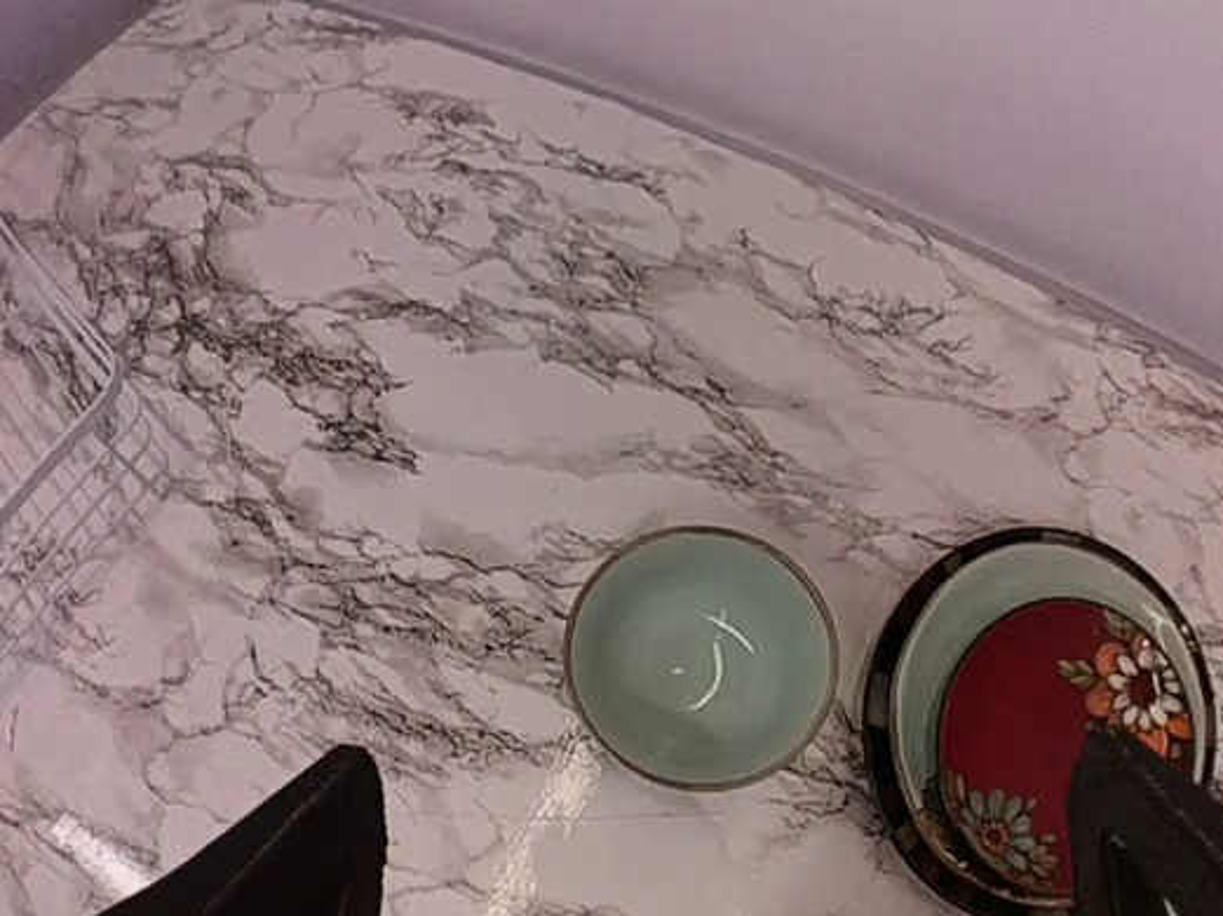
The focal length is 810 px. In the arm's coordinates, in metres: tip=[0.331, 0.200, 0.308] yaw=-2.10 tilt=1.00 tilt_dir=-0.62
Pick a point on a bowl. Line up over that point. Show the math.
Bowl: pixel (698, 654)
Going straight down, the gripper lands at: (627, 818)
Gap right in the picture ≈ 0.031 m
Gap up in the picture ≈ 0.080 m
Picture right, in the arm's axes = (cos(yaw), sin(yaw)) = (cos(-2.10), sin(-2.10)) = (-0.505, -0.863)
Picture up, in the arm's axes = (-sin(yaw), cos(yaw)) = (0.863, -0.505)
Move = gap right * picture right + gap up * picture up = 0.031 * (-0.505, -0.863) + 0.080 * (0.863, -0.505) = (0.053, -0.067) m
New position = tip + move = (0.331, 0.200) + (0.053, -0.067) = (0.384, 0.133) m
Distance to move = sqrt(0.053^2 + (-0.067)^2) = 0.085 m
Lined up before moving (within 0.02 m)? 0.085 >= 0.02, so no
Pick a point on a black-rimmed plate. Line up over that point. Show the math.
Black-rimmed plate: pixel (881, 736)
Going straight down, the gripper lands at: (627, 818)
Gap right in the picture ≈ 0.120 m
Gap up in the picture ≈ 0.037 m
Picture right, in the arm's axes = (cos(yaw), sin(yaw)) = (cos(-2.10), sin(-2.10)) = (-0.505, -0.863)
Picture up, in the arm's axes = (-sin(yaw), cos(yaw)) = (0.863, -0.505)
Move = gap right * picture right + gap up * picture up = 0.120 * (-0.505, -0.863) + 0.037 * (0.863, -0.505) = (-0.029, -0.122) m
New position = tip + move = (0.331, 0.200) + (-0.029, -0.122) = (0.302, 0.078) m
Distance to move = sqrt((-0.029)^2 + (-0.122)^2) = 0.125 m
Lined up before moving (within 0.02 m)? 0.125 >= 0.02, so no
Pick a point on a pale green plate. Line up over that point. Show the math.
Pale green plate: pixel (968, 618)
Going straight down, the gripper lands at: (627, 818)
Gap right in the picture ≈ 0.171 m
Gap up in the picture ≈ 0.095 m
Picture right, in the arm's axes = (cos(yaw), sin(yaw)) = (cos(-2.10), sin(-2.10)) = (-0.505, -0.863)
Picture up, in the arm's axes = (-sin(yaw), cos(yaw)) = (0.863, -0.505)
Move = gap right * picture right + gap up * picture up = 0.171 * (-0.505, -0.863) + 0.095 * (0.863, -0.505) = (-0.004, -0.196) m
New position = tip + move = (0.331, 0.200) + (-0.004, -0.196) = (0.327, 0.004) m
Distance to move = sqrt((-0.004)^2 + (-0.196)^2) = 0.196 m
Lined up before moving (within 0.02 m)? 0.196 >= 0.02, so no
